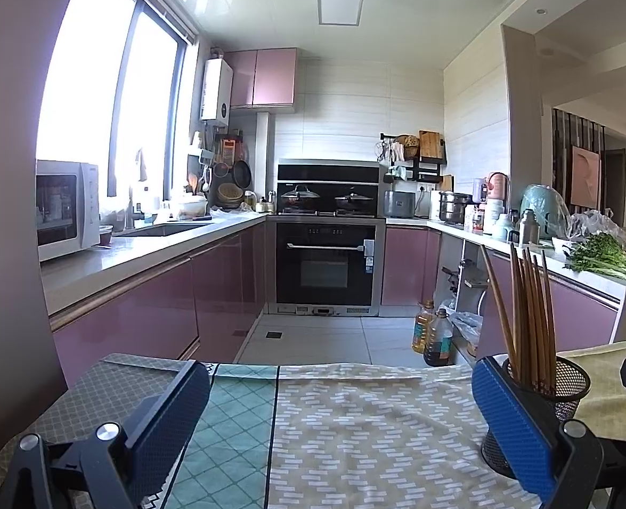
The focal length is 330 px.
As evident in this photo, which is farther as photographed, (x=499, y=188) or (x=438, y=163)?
(x=438, y=163)

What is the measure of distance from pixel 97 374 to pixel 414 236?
2354 millimetres

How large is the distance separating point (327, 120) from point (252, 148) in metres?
0.73

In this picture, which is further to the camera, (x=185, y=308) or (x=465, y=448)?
(x=185, y=308)

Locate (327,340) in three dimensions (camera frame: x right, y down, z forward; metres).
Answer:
(0.096, 0.576, 2.144)

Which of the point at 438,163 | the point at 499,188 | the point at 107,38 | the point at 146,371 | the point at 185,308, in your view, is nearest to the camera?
the point at 146,371

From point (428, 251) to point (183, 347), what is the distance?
6.466ft

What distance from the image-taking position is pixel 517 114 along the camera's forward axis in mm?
1586

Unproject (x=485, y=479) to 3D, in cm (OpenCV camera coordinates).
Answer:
(14.8, 19.8, 20.8)

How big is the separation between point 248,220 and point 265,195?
3.329 feet

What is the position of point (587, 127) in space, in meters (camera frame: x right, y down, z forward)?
(3.234, -1.590, 2.670)

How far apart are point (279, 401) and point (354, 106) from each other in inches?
114.90

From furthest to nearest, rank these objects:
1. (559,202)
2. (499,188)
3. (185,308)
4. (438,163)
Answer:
(438,163) > (499,188) > (559,202) > (185,308)

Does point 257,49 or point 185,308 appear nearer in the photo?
point 185,308

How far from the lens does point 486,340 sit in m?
1.40

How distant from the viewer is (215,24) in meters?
1.98

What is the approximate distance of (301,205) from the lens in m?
2.59

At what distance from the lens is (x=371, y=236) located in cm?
244.6

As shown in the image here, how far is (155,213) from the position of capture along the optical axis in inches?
66.94

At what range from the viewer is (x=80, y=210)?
719 mm

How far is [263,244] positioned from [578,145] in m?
3.64

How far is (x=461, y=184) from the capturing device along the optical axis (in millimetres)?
2453

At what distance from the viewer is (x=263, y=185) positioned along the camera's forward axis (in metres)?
2.90
